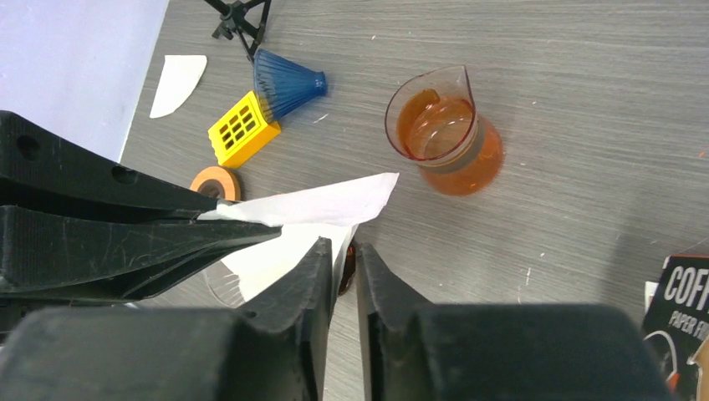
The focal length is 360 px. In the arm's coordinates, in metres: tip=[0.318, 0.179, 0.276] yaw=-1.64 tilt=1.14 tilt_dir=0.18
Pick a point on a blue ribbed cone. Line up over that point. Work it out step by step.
Blue ribbed cone: pixel (287, 83)
Spot straight below the gripper: (461, 266)
Offset right in the picture ≈ -0.185 m
Offset up in the picture ≈ 0.224 m
Picture right, in the arm's axes = (cos(yaw), sin(yaw)) = (cos(-1.64), sin(-1.64)) = (-0.069, -0.998)
Picture up, in the arm's axes = (-sin(yaw), cos(yaw)) = (0.998, -0.069)
Move = offset right × picture right + offset up × picture up = -0.185 × (-0.069, -0.998) + 0.224 × (0.998, -0.069) = (0.236, 0.169) m
Target = tip + move = (0.318, 0.179) + (0.236, 0.169) = (0.554, 0.348) m
Distance to move = √(0.236² + 0.169²) = 0.290 m
Already lined up (within 0.02 m)? 0.290 ≥ 0.02, so no
